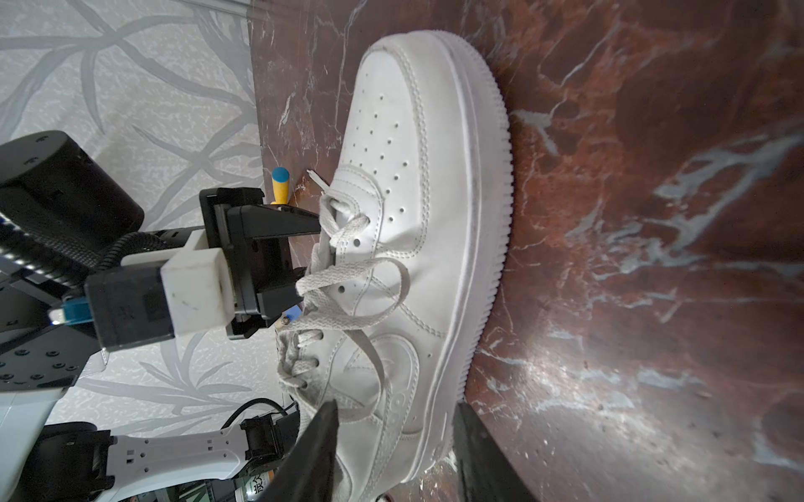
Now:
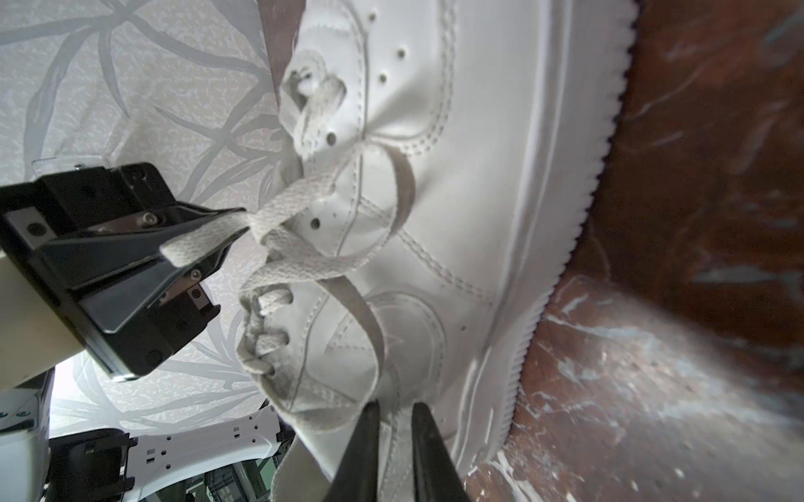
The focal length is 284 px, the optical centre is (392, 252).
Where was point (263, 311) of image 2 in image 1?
[300, 344]
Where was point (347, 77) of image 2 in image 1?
[371, 216]
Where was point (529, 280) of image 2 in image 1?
[470, 329]
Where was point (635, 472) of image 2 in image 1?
[526, 446]
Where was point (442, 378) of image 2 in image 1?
[416, 390]
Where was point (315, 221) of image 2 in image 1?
[341, 287]
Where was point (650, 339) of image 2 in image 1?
[531, 366]
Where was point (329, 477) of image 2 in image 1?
[340, 460]
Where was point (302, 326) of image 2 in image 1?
[328, 354]
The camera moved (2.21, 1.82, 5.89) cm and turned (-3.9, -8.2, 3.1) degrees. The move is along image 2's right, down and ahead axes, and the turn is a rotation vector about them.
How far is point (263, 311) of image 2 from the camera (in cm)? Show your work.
Same point in image 1: (300, 344)
Lens distortion: small
Without the rotation = (300, 344) rotated by (3.9, 8.2, -3.1) degrees = (349, 324)
Shift in x = 349 − 263 = 86 px
Pixels from centre = 349 − 392 = -43 px
Depth = (focal length × move right − pixels from centre × move ahead) ÷ shift = (284 × 2.21 − (-43) × 5.89) ÷ 86 = (627.64 − (-253.27)) ÷ 86 = 880.91 ÷ 86 = 10.2 cm
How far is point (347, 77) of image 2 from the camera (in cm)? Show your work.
Same point in image 1: (371, 216)
Lens distortion: small, but non-square pixels can throw off triangulation
Estimated depth ≈ 7.6 cm
